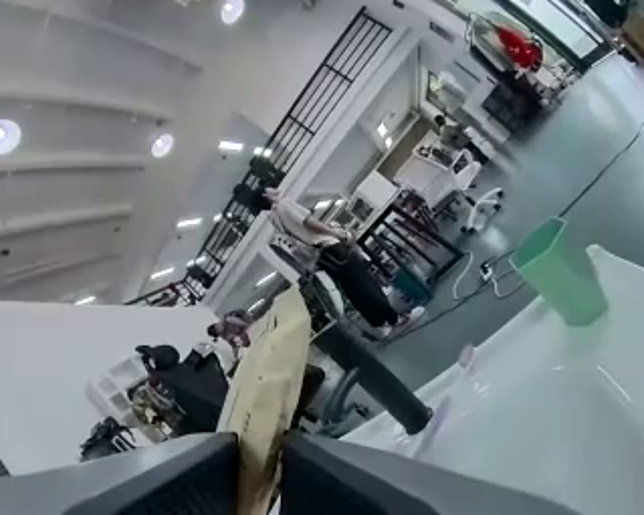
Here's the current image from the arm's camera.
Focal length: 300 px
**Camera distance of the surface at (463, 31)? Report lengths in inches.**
152.7 inches

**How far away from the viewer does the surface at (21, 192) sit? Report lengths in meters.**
4.224 meters

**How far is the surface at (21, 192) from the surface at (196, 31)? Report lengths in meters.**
4.828 meters

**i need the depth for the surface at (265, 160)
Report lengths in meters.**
6.745 meters

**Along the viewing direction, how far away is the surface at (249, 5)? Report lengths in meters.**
5.473 meters

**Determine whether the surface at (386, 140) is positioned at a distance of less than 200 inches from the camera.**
No

